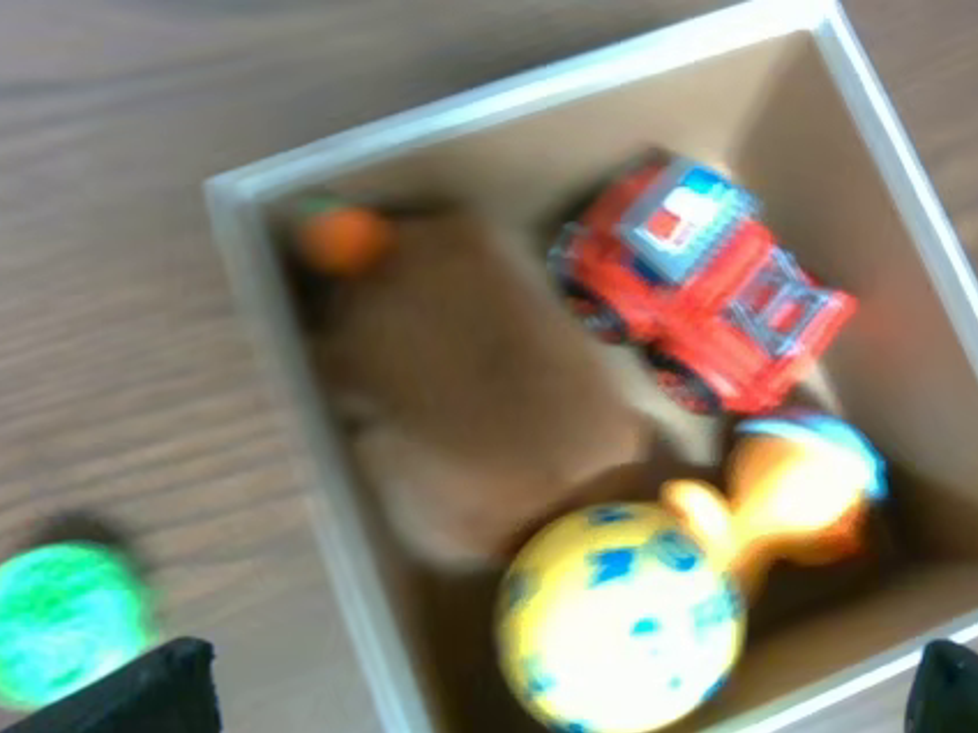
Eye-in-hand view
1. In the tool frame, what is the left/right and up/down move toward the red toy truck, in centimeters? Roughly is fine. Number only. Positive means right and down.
[+4, -1]
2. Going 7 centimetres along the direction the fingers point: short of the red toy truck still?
yes
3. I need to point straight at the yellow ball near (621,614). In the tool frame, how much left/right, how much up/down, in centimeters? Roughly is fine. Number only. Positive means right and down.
[+2, +5]
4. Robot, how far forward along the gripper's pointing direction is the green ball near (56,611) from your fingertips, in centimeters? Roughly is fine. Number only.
12
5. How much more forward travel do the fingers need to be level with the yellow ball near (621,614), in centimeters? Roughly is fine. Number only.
7
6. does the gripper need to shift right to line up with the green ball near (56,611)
no
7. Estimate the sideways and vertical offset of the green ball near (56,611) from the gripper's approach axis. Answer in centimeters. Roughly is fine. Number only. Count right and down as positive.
[-17, +10]
